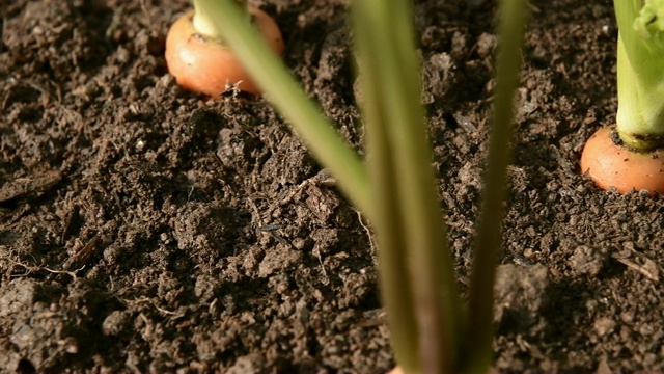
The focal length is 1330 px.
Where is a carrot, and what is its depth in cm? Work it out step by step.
Position in the image: (214, 56)
Edges: (166, 63), (283, 46)
Size in the image = √((283 - 166)² + (63 - 46)²) = 118 px
True size ≈ 3.5 cm
Distance from the camera = focal length × true size / size in the image = 1330 × 3.5 / 118 = 39.4 cm
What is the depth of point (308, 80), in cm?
39.5
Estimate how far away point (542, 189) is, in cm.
36.1
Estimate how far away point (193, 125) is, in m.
0.38
